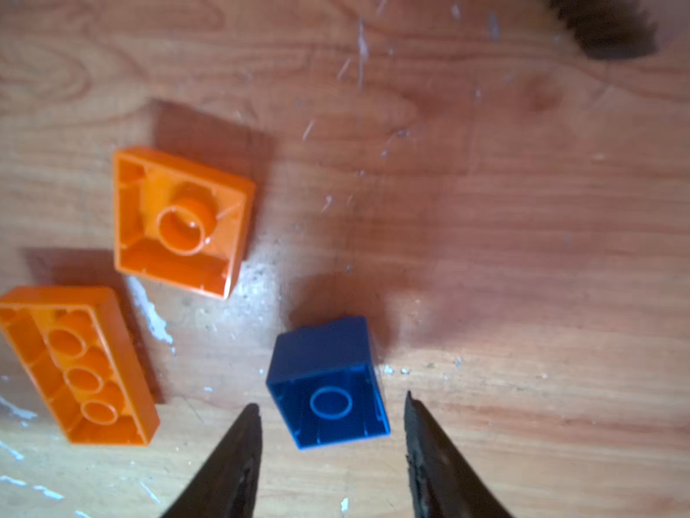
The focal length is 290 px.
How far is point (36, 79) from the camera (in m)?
0.075
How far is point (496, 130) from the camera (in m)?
0.078
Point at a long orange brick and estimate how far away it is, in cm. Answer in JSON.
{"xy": [76, 368], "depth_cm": 10.4}
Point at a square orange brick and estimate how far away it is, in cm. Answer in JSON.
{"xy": [184, 219], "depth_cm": 8.2}
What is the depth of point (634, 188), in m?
0.084
